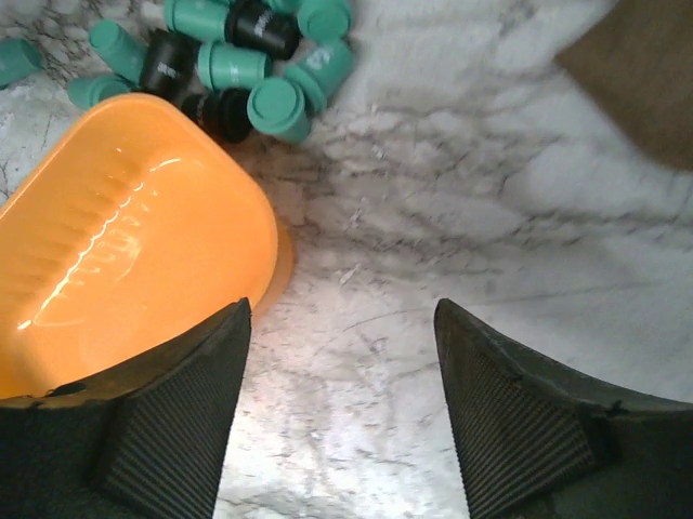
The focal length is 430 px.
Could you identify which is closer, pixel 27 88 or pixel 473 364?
pixel 473 364

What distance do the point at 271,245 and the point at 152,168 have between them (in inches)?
5.79

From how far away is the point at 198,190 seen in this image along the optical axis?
0.301 meters

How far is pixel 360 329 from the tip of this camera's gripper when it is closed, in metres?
0.125

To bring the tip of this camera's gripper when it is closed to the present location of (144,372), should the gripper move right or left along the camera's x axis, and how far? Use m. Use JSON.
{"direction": "left", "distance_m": 0.035}

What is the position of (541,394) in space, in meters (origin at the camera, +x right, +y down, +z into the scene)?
(0.033, 0.022, 0.072)

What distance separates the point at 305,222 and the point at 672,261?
22.1 cm

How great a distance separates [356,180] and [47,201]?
0.198 m

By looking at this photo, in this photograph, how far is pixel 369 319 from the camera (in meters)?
0.270

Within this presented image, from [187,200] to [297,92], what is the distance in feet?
0.368

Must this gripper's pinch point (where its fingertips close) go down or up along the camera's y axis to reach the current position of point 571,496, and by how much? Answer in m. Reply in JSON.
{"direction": "down", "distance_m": 0.018}

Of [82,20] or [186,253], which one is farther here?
[82,20]

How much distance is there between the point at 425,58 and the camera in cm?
28.4

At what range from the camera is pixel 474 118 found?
0.895 ft

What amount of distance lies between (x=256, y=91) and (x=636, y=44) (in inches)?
8.26

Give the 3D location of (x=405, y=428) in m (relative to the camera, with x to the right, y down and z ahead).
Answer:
(0.035, 0.102, 0.259)

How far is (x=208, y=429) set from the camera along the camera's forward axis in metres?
0.102

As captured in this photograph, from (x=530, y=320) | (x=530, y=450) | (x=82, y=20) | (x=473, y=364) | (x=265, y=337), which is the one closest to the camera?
(x=530, y=450)

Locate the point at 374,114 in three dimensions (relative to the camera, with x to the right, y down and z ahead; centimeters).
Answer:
(1.7, -10.0, 28.7)

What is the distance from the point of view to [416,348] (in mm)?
263

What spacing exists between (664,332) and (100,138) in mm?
356

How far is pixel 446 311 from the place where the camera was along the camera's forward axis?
133 mm

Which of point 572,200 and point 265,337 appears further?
point 265,337

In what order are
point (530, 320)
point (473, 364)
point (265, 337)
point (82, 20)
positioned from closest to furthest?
1. point (473, 364)
2. point (530, 320)
3. point (265, 337)
4. point (82, 20)

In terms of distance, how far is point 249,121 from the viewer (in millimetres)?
292

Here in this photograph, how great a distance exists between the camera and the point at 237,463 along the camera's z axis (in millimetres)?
277

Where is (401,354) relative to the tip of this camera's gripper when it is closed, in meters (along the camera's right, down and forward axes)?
(0.038, 0.039, 0.115)
